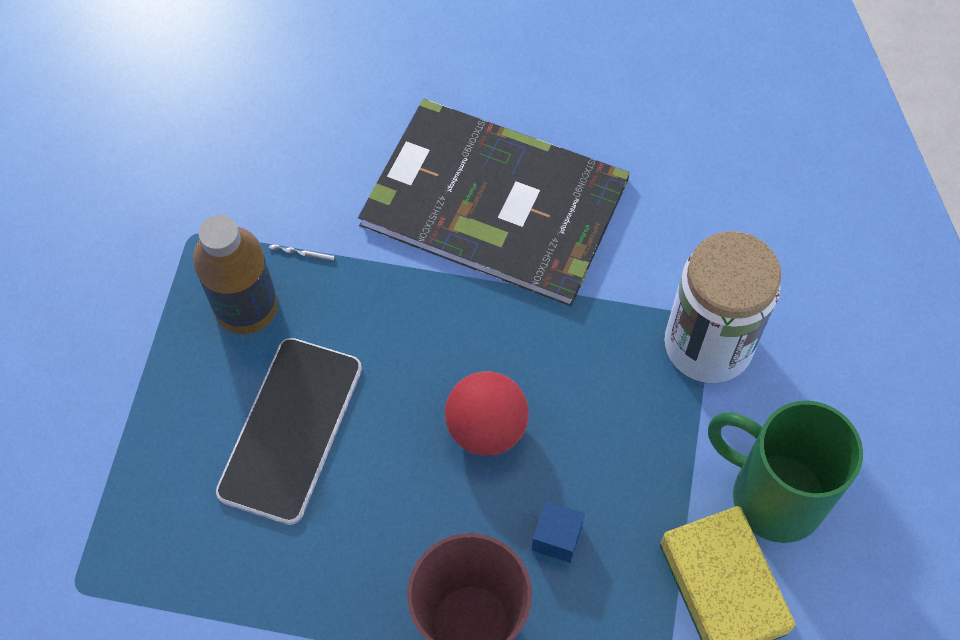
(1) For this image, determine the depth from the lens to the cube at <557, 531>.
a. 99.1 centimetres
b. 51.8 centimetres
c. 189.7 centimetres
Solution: a
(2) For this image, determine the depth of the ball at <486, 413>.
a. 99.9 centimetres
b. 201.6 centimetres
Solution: a
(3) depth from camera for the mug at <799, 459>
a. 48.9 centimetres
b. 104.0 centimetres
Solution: b
